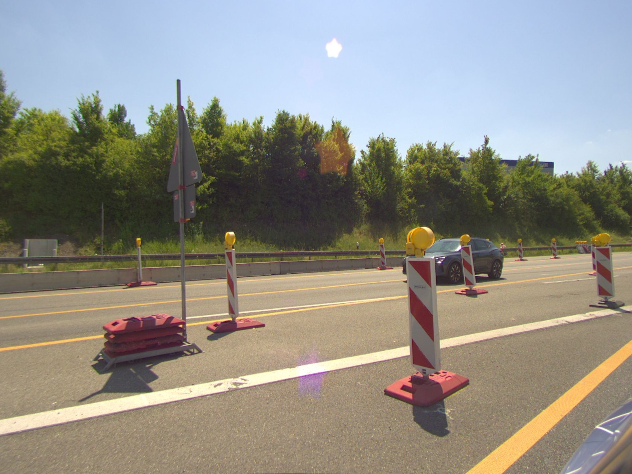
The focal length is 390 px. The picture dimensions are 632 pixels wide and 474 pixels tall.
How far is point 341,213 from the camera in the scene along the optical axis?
3568 centimetres

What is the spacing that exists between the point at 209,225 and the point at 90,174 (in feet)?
27.0

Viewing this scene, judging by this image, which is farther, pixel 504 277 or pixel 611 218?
pixel 611 218

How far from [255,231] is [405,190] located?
1941 cm

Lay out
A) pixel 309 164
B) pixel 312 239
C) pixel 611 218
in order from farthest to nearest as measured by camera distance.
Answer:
1. pixel 611 218
2. pixel 309 164
3. pixel 312 239

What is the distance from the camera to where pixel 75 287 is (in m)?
12.1

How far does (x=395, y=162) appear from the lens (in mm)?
39880

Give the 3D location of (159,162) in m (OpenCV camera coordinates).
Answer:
(-12.53, -5.73, 30.70)

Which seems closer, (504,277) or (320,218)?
(504,277)

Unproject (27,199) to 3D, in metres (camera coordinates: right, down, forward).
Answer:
(-17.55, -2.18, 22.93)

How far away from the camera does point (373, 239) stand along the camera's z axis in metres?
33.0

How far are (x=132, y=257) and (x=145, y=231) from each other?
237 inches

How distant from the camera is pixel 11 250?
20.3 metres

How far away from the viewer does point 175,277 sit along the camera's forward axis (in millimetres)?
14045

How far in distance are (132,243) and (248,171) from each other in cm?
1084

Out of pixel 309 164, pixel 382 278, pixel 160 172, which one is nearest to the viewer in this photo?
pixel 382 278

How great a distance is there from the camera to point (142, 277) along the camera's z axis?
43.4 ft

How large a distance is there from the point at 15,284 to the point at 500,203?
152 feet

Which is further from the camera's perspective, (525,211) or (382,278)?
(525,211)

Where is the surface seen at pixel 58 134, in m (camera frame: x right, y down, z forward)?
(-17.36, -6.62, 25.38)

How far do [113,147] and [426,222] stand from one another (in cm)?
2865

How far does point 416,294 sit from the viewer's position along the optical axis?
10.3m

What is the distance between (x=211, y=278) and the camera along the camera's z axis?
48.2 ft
